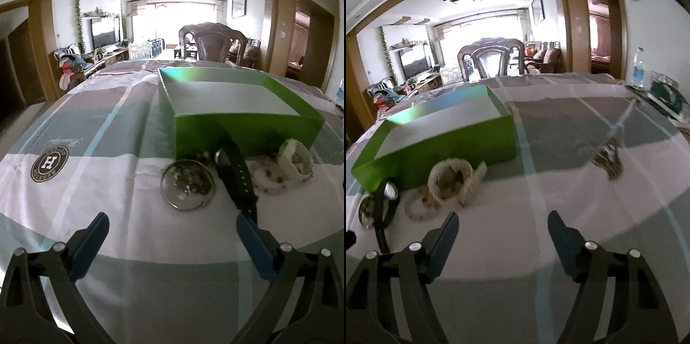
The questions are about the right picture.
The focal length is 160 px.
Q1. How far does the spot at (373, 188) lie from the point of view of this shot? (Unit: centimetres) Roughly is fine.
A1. about 19cm

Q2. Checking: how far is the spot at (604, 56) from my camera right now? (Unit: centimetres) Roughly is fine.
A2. about 393cm

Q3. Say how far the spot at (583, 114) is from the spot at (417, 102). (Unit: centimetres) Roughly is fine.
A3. about 65cm

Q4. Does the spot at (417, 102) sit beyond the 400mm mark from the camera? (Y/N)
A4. Y

